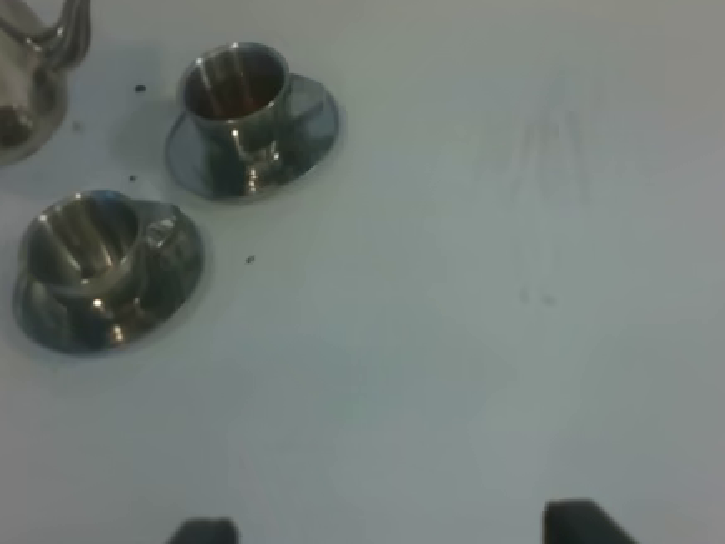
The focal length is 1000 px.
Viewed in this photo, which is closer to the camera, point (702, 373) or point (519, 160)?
point (702, 373)

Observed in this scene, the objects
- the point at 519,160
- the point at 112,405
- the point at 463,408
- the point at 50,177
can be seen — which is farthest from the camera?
the point at 50,177

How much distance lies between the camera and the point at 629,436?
40.8 centimetres

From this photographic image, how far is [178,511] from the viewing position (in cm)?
41.8

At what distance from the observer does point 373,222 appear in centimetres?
51.1

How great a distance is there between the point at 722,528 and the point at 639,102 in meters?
0.243

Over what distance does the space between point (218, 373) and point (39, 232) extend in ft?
0.369

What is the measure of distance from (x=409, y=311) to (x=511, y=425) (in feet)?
0.256

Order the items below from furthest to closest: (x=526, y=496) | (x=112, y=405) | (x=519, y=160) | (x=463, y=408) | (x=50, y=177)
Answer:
(x=50, y=177) > (x=519, y=160) > (x=112, y=405) > (x=463, y=408) > (x=526, y=496)

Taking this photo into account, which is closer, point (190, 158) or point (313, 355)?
point (313, 355)

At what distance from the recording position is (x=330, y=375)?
1.484ft

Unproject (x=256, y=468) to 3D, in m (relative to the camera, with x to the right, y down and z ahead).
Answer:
(-0.045, 0.084, 0.426)

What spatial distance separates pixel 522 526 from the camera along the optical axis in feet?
1.277

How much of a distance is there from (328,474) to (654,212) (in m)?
0.202

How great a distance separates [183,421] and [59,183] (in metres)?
0.194

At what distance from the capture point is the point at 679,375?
1.387 feet

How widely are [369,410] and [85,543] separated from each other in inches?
5.20

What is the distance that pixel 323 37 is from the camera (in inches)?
24.40

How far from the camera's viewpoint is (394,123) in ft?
1.827

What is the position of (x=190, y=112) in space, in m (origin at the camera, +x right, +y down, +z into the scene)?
(-0.087, -0.080, 0.508)

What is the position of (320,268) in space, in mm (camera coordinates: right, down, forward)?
(-21, -2, 496)

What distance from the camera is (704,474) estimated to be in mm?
392

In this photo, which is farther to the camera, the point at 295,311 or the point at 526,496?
the point at 295,311
